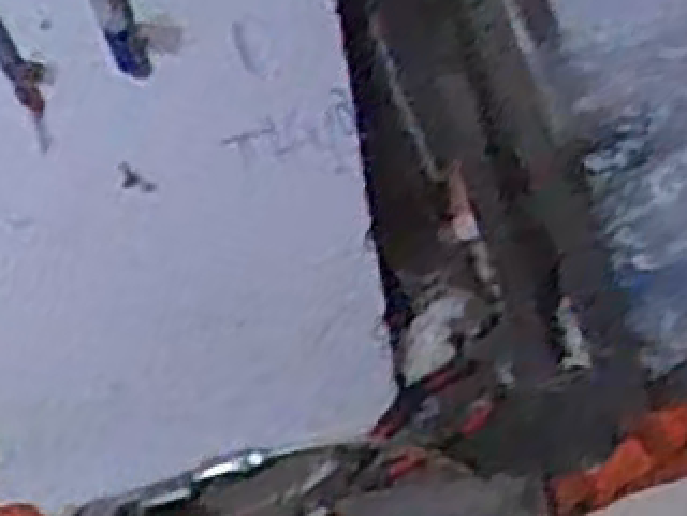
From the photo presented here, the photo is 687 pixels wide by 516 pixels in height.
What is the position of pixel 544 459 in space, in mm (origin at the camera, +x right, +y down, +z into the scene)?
(152, 152, 1101)

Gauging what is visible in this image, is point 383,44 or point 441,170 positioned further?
point 441,170

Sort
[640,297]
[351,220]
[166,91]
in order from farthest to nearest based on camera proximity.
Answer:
1. [640,297]
2. [351,220]
3. [166,91]

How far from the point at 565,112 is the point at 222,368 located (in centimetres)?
33.5

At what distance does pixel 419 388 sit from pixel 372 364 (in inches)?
2.10

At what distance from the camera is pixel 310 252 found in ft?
3.34

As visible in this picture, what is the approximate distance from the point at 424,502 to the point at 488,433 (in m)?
0.10

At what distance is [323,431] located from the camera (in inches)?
43.58

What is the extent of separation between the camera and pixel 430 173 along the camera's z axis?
115.5 cm

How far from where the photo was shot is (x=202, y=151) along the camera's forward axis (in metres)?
0.94

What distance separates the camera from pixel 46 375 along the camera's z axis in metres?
1.03

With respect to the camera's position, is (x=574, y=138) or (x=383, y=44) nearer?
(x=383, y=44)

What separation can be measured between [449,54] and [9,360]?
1.261ft

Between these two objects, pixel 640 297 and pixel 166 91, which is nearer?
pixel 166 91

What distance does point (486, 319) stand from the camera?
114.5 cm

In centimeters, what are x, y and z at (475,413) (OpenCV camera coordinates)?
(10.2, 12.0, 112.7)

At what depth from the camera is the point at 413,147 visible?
1.13 m

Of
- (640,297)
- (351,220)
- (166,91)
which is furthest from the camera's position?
(640,297)

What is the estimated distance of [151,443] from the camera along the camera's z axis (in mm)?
1081

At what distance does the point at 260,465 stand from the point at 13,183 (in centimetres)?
29.9

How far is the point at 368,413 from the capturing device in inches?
43.79

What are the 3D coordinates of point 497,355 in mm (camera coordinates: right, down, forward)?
(120, 77, 1140)

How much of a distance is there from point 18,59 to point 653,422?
0.52 m
